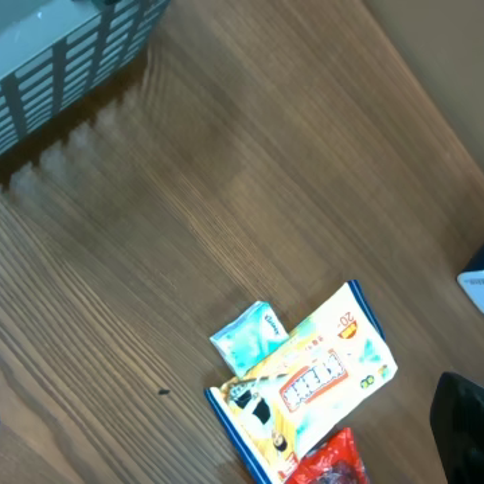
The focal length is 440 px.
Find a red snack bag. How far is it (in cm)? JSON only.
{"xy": [340, 461], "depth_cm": 51.3}
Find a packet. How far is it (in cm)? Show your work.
Position in the image: (281, 405)
Opposite edges: (234, 444), (381, 331)
Apparent size = √((381 − 234)² + (444 − 331)²) = 185 px
True size ≈ 21.6 cm
Distance = focal length × true size ÷ apparent size = 440 × 21.6 ÷ 185 = 51.4 cm
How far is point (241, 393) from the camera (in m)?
0.474
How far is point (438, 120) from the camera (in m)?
0.602
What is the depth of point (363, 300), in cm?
53.1
